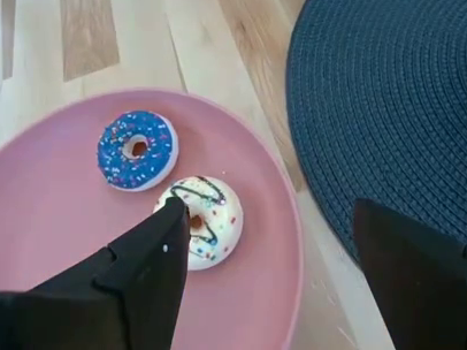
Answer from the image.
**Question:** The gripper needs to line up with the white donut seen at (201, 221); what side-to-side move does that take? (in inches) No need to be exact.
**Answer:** left 1 in

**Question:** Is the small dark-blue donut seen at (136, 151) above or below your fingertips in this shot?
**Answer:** above

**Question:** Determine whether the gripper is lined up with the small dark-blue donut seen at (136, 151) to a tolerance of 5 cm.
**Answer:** nope

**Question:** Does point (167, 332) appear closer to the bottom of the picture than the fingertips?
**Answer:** yep

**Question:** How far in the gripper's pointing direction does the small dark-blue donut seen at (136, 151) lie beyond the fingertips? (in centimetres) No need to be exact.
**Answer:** 10 cm

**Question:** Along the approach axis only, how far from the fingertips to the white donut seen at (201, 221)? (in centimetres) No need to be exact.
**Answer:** 7 cm

